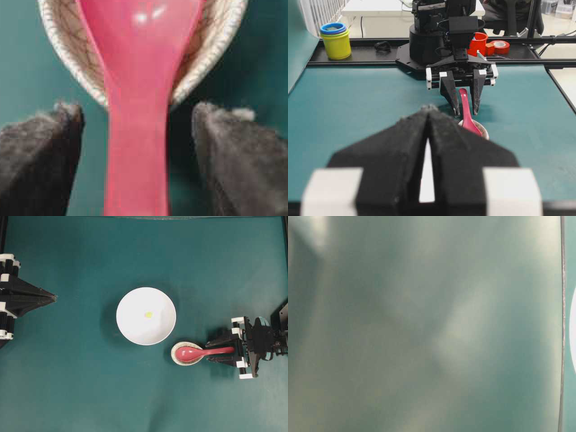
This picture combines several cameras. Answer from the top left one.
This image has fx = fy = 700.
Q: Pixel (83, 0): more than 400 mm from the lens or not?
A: nope
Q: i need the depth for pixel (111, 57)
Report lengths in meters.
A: About 0.186 m.
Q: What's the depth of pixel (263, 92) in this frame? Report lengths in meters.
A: Looks like 0.209 m.
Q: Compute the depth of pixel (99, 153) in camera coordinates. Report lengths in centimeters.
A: About 19.9 cm.
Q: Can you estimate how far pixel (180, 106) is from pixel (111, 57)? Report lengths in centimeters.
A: 3.1 cm
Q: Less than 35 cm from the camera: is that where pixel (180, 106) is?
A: yep
